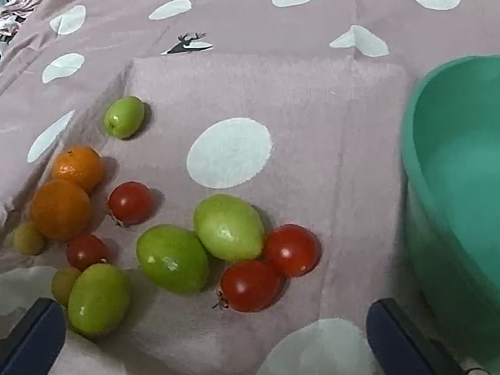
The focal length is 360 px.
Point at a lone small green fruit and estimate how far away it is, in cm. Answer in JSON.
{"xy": [123, 117], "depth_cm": 31.0}
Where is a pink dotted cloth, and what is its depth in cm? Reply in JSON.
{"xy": [336, 10], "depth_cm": 39.2}
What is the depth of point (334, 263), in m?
0.18
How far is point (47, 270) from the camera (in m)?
0.25
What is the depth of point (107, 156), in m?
0.32
